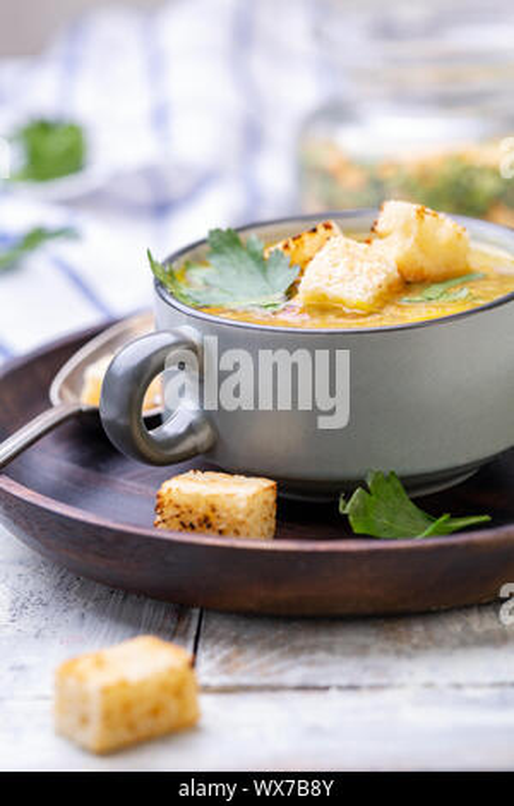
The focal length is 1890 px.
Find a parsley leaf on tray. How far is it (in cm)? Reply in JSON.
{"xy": [396, 511], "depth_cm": 45.8}
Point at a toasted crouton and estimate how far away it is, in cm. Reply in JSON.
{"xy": [125, 695], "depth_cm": 40.2}
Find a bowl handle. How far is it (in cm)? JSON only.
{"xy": [131, 400], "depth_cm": 46.5}
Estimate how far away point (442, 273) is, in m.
0.494
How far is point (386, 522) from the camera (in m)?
0.454
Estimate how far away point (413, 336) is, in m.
0.459
